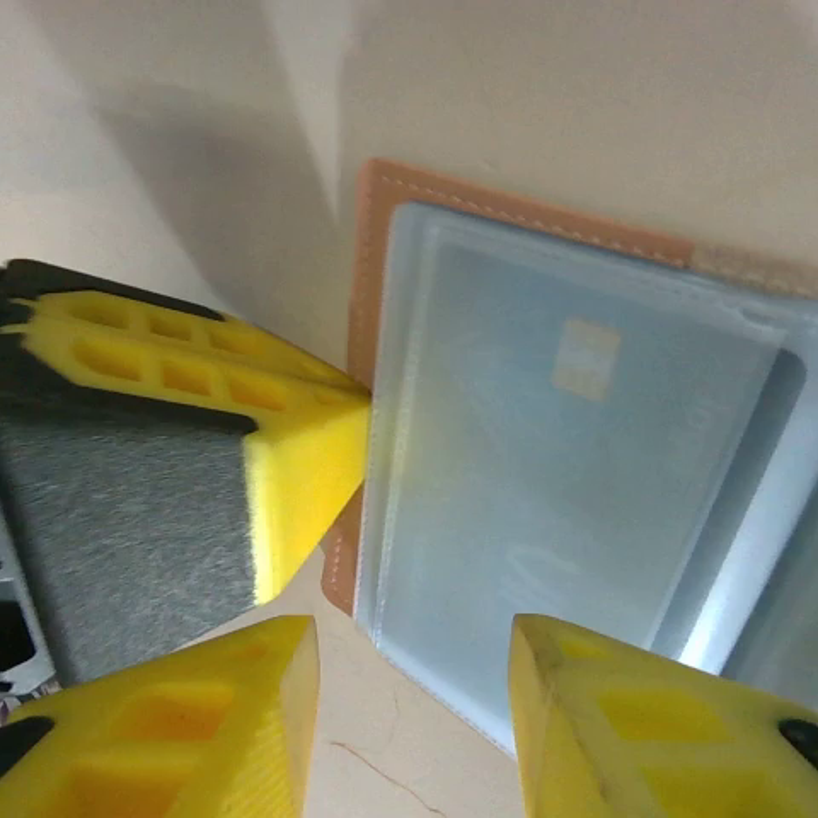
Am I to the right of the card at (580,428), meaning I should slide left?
No.
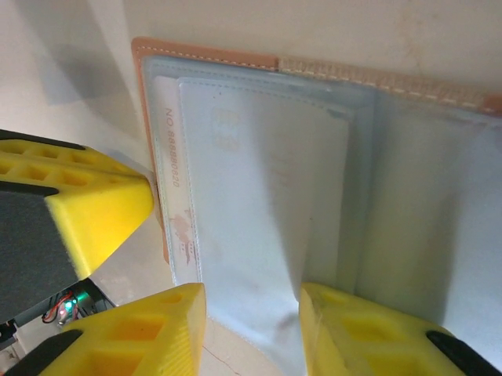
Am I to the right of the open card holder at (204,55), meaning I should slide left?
Yes.
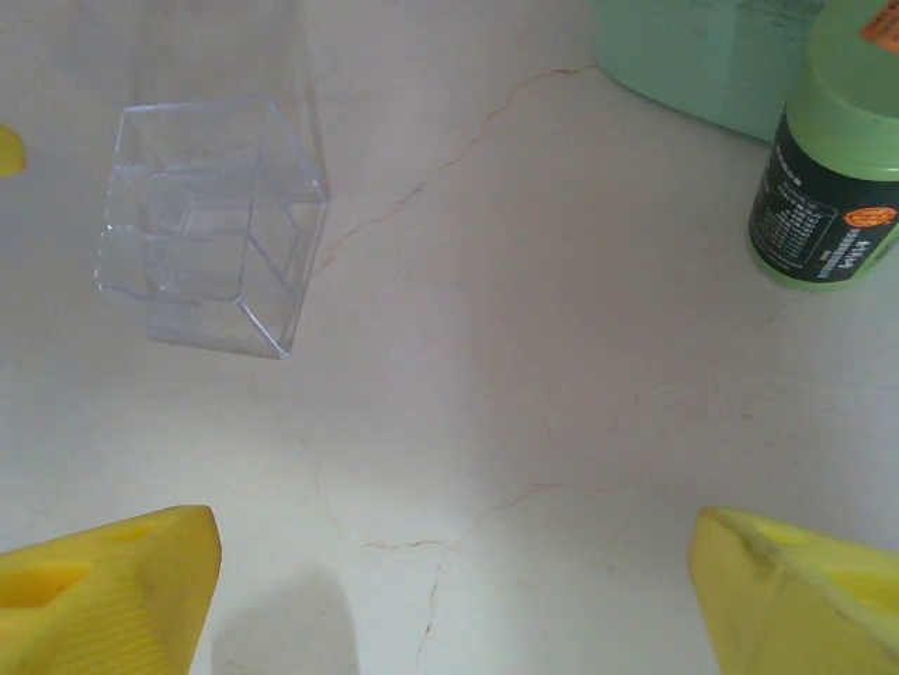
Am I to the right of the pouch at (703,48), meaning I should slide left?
No.
